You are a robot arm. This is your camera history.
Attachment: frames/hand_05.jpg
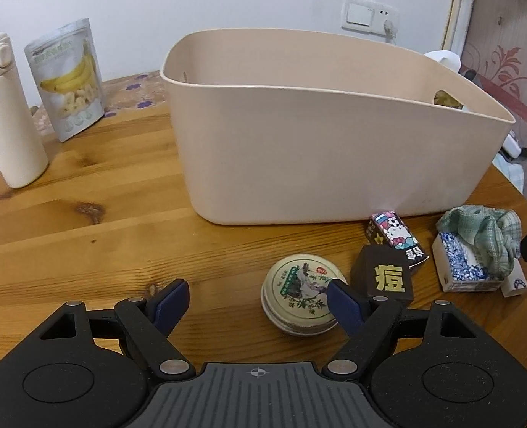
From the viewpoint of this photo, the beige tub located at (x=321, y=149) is 16.2 cm away.
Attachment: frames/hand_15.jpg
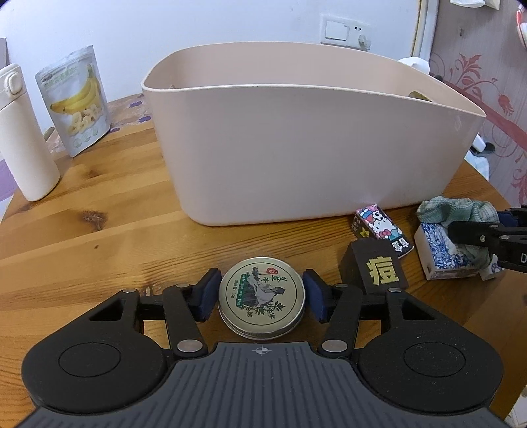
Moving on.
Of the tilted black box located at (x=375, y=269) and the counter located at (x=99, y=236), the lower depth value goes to the tilted black box.
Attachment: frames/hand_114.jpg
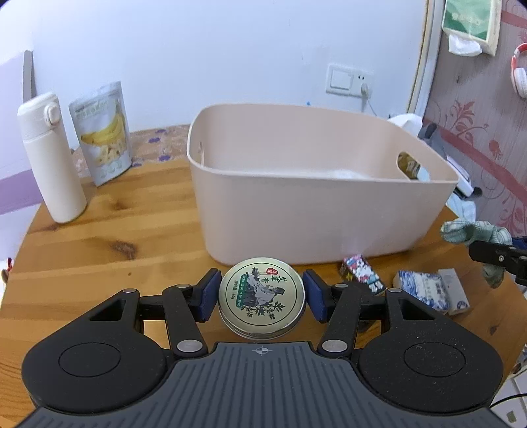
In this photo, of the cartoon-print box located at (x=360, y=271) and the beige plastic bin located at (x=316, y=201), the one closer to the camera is the beige plastic bin.
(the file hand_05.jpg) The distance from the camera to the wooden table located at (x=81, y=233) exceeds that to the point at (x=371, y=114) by 6.6 cm.
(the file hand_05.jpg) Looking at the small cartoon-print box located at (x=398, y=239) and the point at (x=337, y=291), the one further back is the small cartoon-print box located at (x=398, y=239).
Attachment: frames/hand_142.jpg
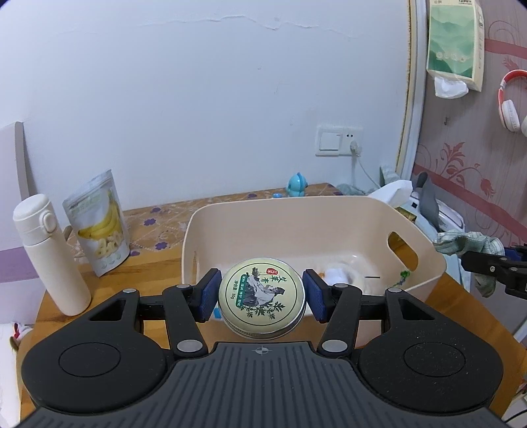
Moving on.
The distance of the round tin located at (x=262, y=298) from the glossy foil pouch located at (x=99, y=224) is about 34.7 cm.
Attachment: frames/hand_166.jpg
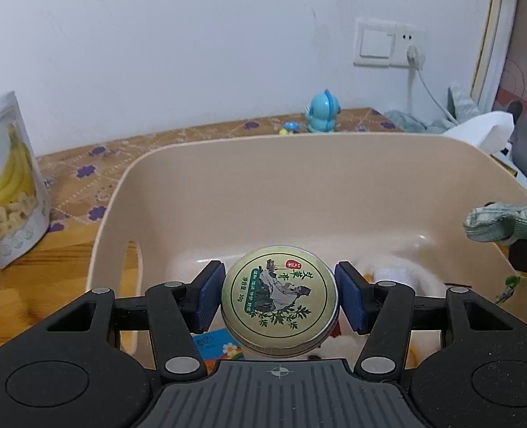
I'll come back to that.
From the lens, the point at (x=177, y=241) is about 28.2 cm away.
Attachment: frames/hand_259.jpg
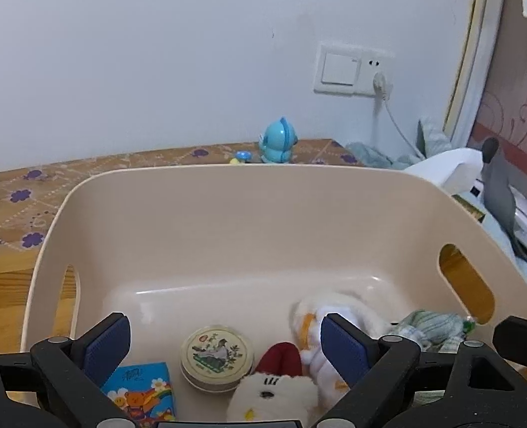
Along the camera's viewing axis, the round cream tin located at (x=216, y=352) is 25.0 cm out.
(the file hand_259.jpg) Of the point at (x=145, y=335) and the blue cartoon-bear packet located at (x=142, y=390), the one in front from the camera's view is the blue cartoon-bear packet located at (x=142, y=390).
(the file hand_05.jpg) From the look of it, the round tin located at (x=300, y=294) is 16.3 cm from the camera.
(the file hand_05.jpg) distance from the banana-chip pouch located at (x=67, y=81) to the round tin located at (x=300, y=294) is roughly 37.7 cm
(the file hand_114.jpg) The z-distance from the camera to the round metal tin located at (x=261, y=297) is 12.9 cm.
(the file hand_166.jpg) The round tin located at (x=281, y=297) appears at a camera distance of 13.2 cm.
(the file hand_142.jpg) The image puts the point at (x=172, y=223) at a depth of 51.5 cm.
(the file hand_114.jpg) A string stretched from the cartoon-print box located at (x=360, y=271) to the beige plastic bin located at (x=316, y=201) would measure 9.8 cm.
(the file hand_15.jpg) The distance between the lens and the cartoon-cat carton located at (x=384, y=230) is 17.1 cm.
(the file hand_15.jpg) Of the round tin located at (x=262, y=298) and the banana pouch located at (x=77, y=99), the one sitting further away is the banana pouch.
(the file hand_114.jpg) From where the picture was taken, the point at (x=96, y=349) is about 5.0 cm away.
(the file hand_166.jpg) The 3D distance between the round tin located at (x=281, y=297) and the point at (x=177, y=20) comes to 43.6 cm.
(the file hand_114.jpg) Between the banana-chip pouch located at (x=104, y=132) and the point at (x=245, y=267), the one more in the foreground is the point at (x=245, y=267).
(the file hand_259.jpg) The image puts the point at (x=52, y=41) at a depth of 39.4 cm.
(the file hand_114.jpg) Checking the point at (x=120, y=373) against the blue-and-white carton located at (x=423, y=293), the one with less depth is the point at (x=120, y=373).
